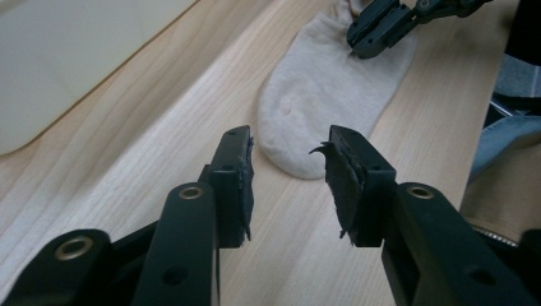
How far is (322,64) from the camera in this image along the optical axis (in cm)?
21.4

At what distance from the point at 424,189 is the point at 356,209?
0.062 ft

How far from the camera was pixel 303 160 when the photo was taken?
18.1 centimetres

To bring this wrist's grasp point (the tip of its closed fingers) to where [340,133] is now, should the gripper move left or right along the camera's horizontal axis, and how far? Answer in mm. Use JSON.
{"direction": "right", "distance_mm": 21}

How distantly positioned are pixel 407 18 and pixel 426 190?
0.152m

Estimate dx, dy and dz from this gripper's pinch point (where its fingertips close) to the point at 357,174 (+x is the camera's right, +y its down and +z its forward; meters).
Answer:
(0.021, 0.011, -0.025)

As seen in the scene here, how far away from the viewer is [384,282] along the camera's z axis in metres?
0.163

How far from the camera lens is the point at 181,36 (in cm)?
19.9

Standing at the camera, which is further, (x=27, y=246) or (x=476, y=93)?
(x=476, y=93)

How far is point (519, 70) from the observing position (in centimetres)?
124.2

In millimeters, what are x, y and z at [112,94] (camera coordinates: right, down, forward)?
(-99, -36, 172)

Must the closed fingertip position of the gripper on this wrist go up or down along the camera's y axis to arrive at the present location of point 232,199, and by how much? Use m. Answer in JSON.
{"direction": "down", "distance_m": 0.018}

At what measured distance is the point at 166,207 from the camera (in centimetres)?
6.9

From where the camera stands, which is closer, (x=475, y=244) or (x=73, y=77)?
(x=475, y=244)

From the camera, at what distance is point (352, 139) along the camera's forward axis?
97mm

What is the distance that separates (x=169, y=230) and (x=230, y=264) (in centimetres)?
9.9

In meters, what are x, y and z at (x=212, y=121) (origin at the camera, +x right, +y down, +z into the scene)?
(-0.038, -0.020, 0.179)

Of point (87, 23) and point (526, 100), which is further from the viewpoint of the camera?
point (526, 100)

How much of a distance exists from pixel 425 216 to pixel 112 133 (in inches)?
6.53

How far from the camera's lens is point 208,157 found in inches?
6.68

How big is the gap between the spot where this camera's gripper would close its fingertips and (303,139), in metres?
0.081

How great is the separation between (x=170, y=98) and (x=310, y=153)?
3.86 inches

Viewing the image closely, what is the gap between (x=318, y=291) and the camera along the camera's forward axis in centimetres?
15.4

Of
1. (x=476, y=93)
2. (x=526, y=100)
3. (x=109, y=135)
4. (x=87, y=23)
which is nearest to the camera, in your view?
(x=87, y=23)

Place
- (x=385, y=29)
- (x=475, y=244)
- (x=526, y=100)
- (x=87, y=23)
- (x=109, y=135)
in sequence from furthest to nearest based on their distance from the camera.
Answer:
(x=526, y=100)
(x=385, y=29)
(x=109, y=135)
(x=87, y=23)
(x=475, y=244)

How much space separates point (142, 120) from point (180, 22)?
0.275 feet

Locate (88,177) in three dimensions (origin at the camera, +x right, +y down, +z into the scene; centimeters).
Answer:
(-10.1, 1.4, 15.2)
